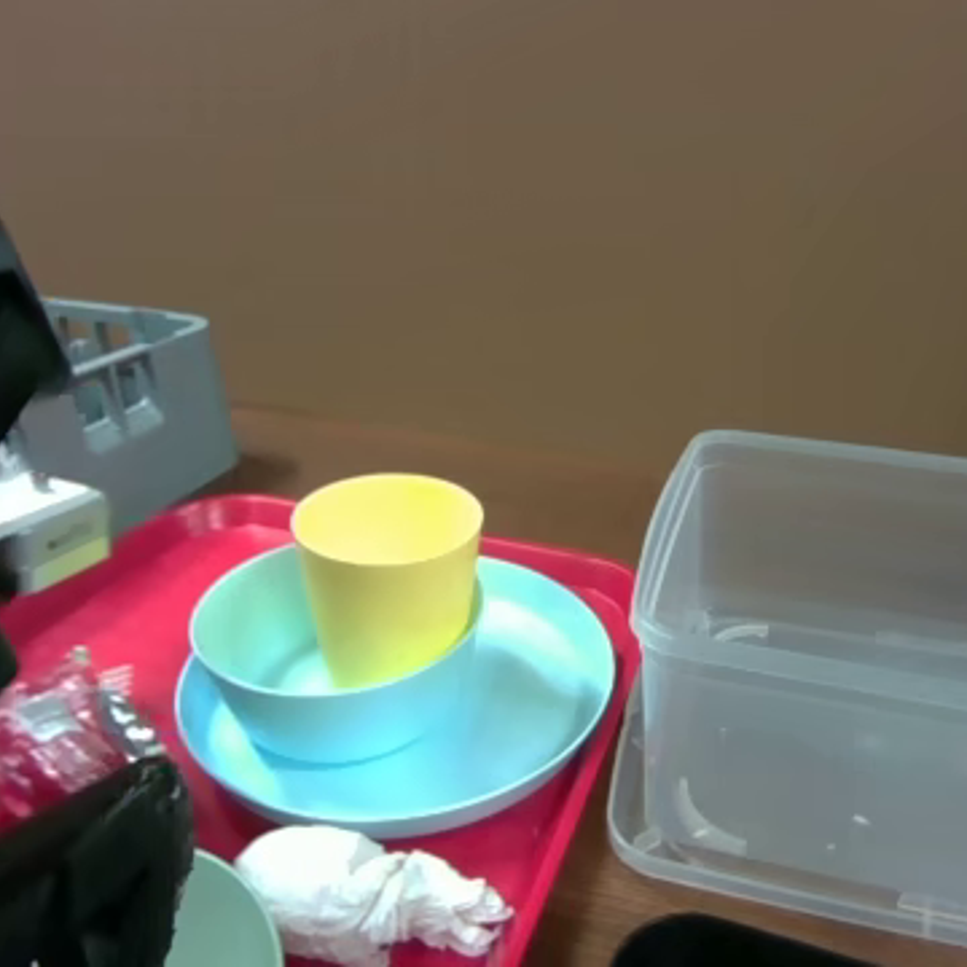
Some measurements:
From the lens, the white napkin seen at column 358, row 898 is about 26.4 cm away.
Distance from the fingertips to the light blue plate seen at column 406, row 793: 26.6 cm.
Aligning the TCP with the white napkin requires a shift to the left.
